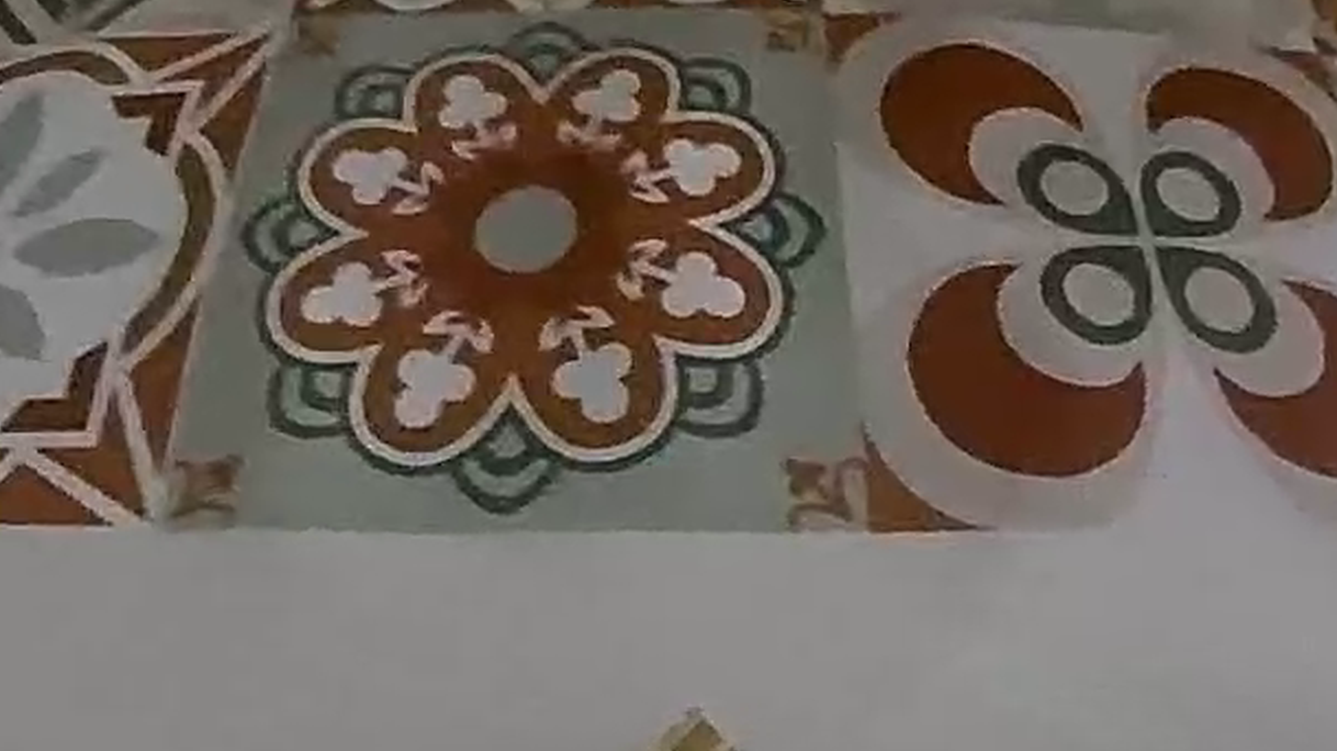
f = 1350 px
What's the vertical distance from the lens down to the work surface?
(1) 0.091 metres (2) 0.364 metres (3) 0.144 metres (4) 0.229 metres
3
